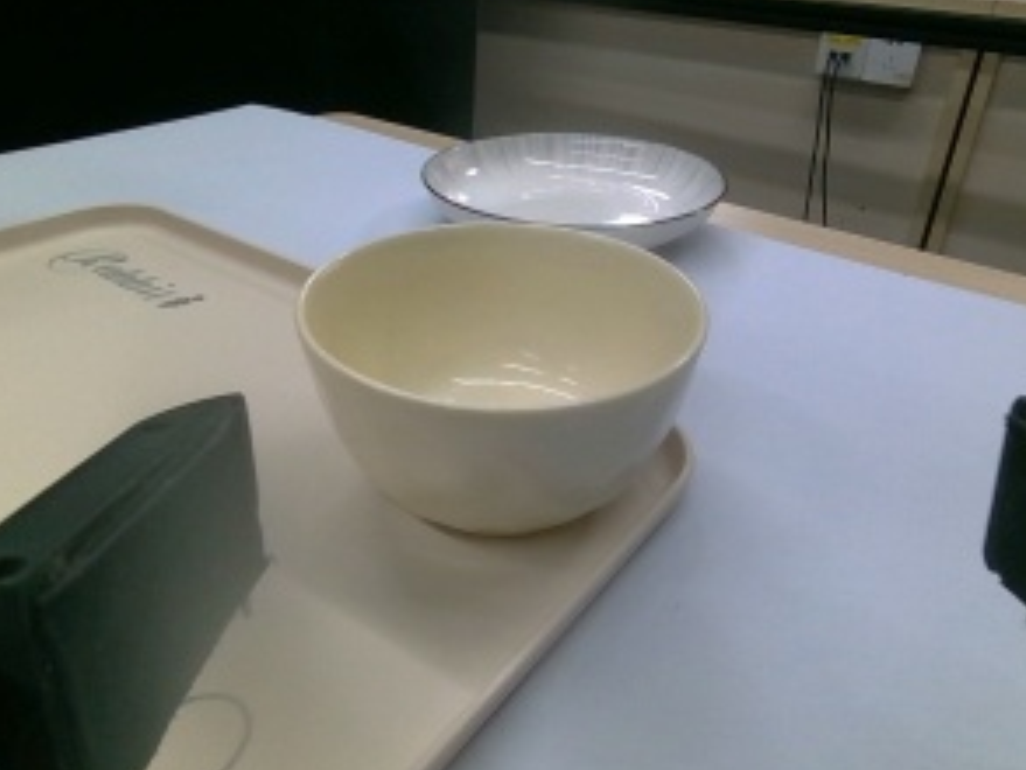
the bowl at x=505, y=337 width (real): 10.0 centimetres.
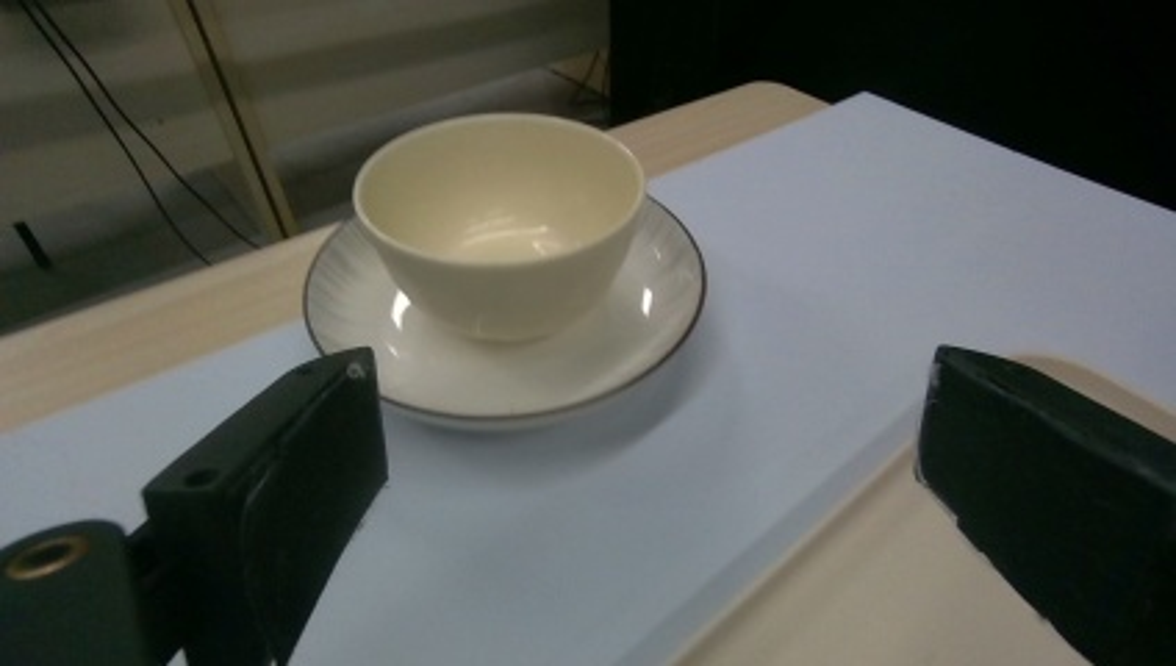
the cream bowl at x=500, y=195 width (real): 10.0 centimetres.
